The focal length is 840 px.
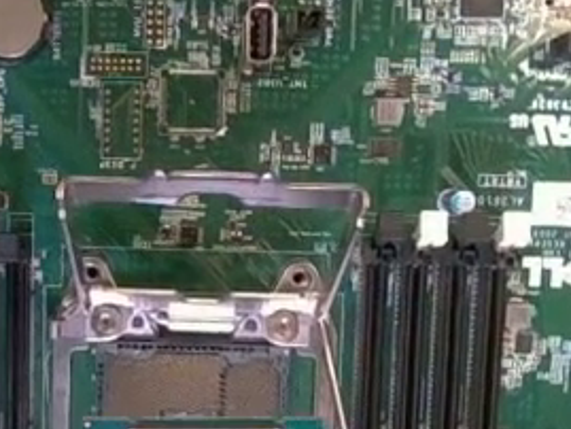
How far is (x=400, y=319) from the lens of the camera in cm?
22.6

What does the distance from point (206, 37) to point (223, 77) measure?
0.01 metres

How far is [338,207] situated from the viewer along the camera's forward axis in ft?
0.74

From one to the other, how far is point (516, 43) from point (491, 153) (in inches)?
1.13

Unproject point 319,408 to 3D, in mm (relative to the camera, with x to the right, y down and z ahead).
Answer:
(9, 52, 224)

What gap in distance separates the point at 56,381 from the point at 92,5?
100 mm

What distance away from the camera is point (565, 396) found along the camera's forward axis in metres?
0.24

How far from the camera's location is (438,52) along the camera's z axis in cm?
23.0

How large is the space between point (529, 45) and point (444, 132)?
3.1cm

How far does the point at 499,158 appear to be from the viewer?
23.2 cm

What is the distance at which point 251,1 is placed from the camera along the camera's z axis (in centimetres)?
21.4

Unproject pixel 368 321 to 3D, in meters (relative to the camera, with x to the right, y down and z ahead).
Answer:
(0.021, 0.028, 0.226)

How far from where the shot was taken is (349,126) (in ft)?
0.74

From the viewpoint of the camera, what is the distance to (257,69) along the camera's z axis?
223 millimetres

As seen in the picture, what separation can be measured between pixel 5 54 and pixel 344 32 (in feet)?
0.29

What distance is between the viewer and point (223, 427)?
15.2cm

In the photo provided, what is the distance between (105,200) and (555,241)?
4.68 inches

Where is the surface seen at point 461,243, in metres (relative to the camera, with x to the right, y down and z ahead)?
(0.042, 0.007, 0.215)
